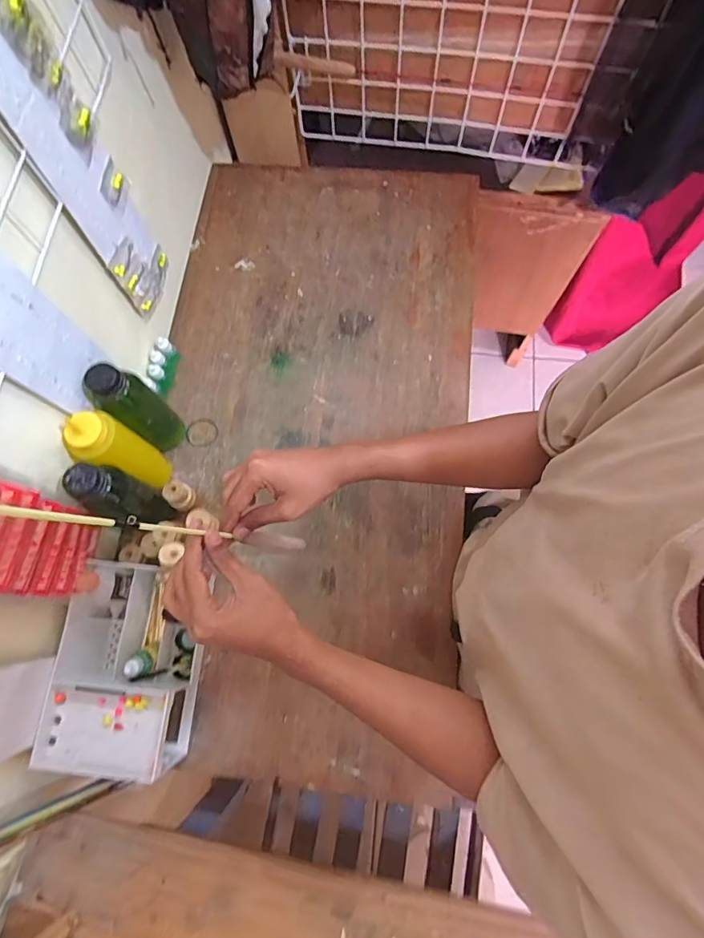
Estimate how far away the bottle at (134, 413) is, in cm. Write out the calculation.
Edge pixels: (85, 372), (185, 439)
True span ≈ 16.3 cm
Apparent span = √((185 - 85)² + (439 - 372)²) = 120 px
Focal length ≈ 470 px
Distance = focal length · true span / apparent span = 470 · 16.3 / 120 = 63.8 cm
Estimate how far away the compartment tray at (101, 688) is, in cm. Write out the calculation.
Edge pixels: (137, 565), (106, 780)
True span ≈ 27.8 cm
Apparent span = √((137 - 106)² + (780 - 565)²) = 217 px
Distance = focal length · true span / apparent span = 470 · 27.8 / 217 = 60.2 cm
